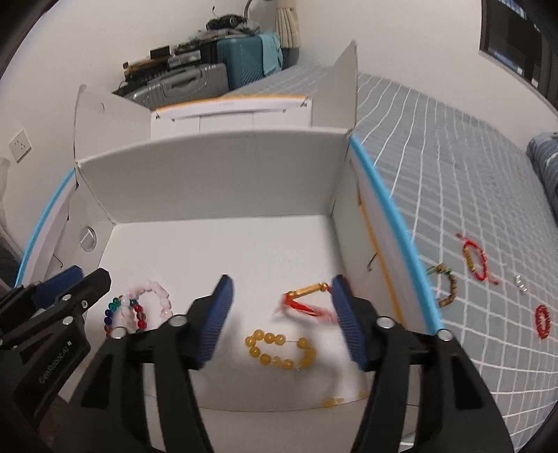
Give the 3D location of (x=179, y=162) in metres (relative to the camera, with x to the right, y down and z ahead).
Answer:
(-0.110, -0.067, 0.197)

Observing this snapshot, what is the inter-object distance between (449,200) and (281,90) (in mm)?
699

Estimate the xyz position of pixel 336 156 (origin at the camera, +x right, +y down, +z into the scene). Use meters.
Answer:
(0.052, -0.072, 0.207)

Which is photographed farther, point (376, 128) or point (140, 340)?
point (376, 128)

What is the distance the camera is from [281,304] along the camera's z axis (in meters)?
0.203

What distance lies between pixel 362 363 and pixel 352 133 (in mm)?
191

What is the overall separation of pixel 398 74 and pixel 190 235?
116.3cm

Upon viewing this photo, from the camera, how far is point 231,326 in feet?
0.611

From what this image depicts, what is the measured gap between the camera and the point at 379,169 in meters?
0.378

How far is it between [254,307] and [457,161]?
2.144 feet

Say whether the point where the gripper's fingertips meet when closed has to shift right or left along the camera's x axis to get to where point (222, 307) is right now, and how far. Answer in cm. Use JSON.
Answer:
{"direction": "left", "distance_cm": 3.1}

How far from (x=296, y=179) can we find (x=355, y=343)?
0.184m

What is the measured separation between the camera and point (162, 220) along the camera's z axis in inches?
10.29

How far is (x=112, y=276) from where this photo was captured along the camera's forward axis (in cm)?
20.6

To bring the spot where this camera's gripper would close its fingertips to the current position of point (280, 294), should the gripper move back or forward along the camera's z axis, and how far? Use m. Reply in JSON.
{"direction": "forward", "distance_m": 0.080}

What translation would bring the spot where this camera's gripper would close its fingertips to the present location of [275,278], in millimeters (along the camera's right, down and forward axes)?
(-11, 17, 91)

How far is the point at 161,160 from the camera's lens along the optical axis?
192 mm

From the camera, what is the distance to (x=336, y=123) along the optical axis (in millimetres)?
236

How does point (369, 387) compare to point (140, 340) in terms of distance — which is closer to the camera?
point (140, 340)

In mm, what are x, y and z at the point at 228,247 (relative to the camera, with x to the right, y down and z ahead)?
(-66, 24, 242)

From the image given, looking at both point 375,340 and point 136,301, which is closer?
point 375,340

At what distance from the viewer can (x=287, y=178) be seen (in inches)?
8.94

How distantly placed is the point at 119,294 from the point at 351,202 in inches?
11.19

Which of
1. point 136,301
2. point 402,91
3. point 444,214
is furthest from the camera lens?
point 402,91

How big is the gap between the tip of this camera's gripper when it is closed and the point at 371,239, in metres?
0.076

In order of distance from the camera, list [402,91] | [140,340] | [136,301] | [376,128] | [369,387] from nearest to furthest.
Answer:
[140,340]
[369,387]
[136,301]
[376,128]
[402,91]

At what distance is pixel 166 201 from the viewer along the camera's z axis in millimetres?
236
